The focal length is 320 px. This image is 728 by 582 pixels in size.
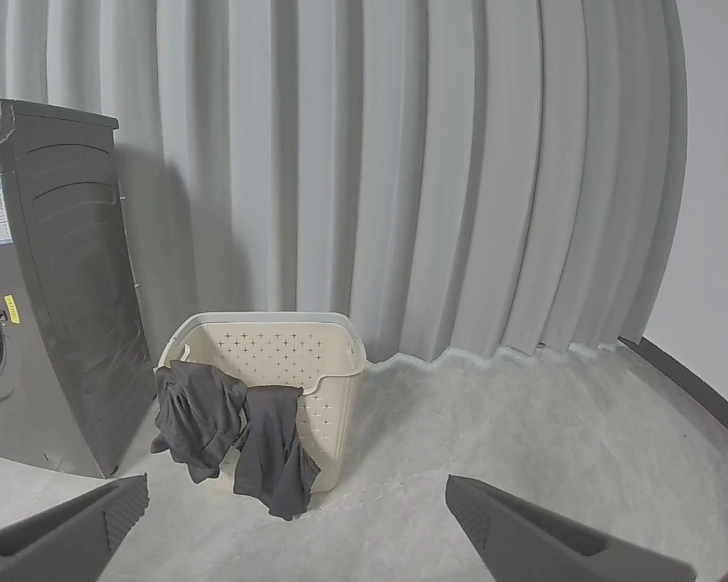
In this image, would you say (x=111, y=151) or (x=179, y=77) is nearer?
(x=111, y=151)

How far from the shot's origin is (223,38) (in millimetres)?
747

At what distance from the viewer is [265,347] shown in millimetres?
742

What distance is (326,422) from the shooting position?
1.850 ft

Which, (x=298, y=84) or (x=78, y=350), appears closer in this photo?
(x=78, y=350)

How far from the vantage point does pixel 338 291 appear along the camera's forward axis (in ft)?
3.42

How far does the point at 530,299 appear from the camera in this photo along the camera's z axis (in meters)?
1.26

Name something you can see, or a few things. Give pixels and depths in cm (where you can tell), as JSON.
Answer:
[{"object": "dark grey garment", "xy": [231, 427], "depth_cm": 47.1}, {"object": "dark baseboard", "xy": [720, 408]}, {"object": "cream laundry basket", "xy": [314, 344], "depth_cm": 76.2}, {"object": "grey washing machine", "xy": [52, 278], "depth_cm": 40.9}]

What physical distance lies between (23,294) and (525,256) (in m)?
1.45

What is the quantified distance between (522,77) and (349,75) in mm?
569

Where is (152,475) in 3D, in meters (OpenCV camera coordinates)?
(-0.498, 0.454, 0.592)

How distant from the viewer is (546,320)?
4.221 feet

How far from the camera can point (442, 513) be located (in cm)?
64.0

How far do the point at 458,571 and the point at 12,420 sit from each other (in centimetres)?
104.3

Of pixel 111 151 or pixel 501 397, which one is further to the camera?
pixel 501 397

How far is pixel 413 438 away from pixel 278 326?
0.50 m

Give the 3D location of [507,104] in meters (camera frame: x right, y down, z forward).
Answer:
(0.488, -0.600, 0.964)

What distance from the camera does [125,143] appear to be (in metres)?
0.71
